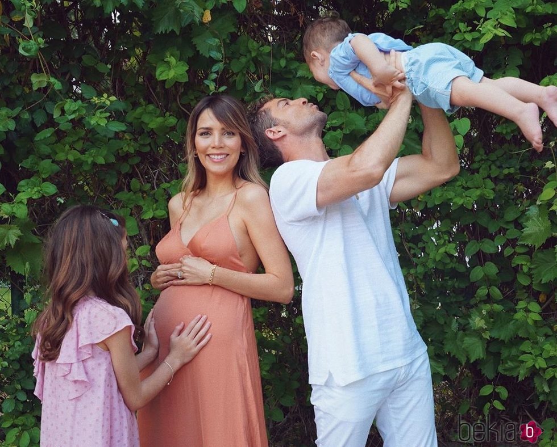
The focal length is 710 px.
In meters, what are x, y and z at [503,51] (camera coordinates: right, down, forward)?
(1.07, -0.82, 3.37)

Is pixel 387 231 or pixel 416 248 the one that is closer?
pixel 387 231

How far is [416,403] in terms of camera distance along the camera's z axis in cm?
221

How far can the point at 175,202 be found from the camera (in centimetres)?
279

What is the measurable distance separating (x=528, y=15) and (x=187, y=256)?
6.29 feet

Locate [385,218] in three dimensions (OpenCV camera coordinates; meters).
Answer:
(0.36, -0.02, 2.42)

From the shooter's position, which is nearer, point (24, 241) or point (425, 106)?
point (425, 106)

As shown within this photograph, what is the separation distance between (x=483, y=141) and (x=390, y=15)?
82cm

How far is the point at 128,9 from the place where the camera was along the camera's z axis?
120 inches

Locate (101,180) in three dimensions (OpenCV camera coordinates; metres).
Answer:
(-0.87, -0.21, 3.48)

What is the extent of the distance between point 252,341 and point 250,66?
135cm

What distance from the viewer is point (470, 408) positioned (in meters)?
4.02

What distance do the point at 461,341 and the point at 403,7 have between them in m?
1.61

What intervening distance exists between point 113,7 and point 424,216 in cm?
183

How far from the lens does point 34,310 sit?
326cm

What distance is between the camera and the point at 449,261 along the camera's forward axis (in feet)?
11.2

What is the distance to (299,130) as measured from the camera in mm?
2566

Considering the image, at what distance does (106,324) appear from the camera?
2.21 meters

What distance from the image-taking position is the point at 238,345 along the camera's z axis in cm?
252

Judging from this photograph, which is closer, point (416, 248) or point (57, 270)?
point (57, 270)

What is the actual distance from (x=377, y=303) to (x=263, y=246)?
51cm
